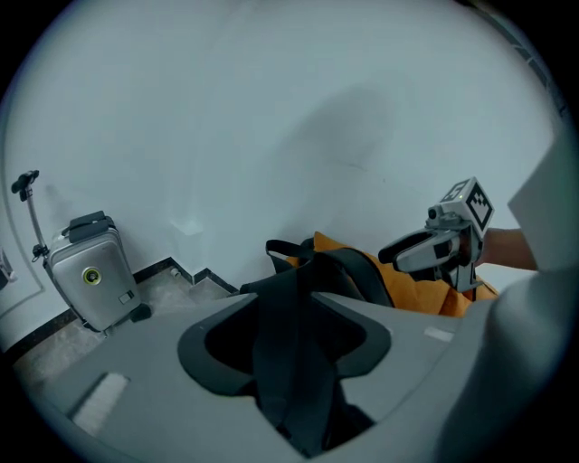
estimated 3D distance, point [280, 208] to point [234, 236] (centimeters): 31.9
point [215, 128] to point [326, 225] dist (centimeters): 73.7
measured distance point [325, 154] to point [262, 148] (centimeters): 26.5
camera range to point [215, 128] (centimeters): 56.5
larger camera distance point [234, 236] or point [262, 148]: point [234, 236]
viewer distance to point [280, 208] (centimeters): 58.7
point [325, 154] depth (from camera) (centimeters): 46.9
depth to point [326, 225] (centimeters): 54.5
